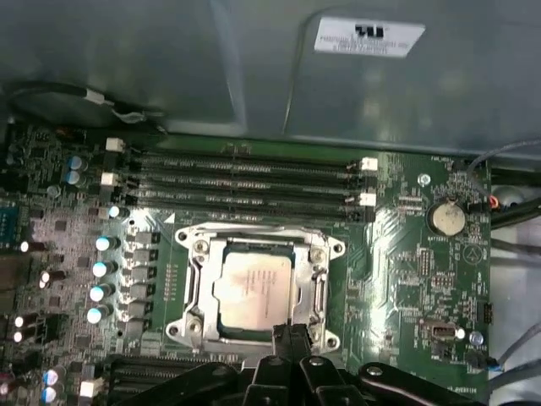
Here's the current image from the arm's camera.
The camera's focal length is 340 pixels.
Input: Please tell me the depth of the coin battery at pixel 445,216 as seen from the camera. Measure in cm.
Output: 20.2 centimeters
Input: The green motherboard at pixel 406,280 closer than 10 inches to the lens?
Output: yes
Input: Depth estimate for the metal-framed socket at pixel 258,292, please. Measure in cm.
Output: 19.3 centimeters
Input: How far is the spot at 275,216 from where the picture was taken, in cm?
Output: 20.4 centimeters
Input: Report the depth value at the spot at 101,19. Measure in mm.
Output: 105 millimeters
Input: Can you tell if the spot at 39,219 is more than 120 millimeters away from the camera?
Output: yes
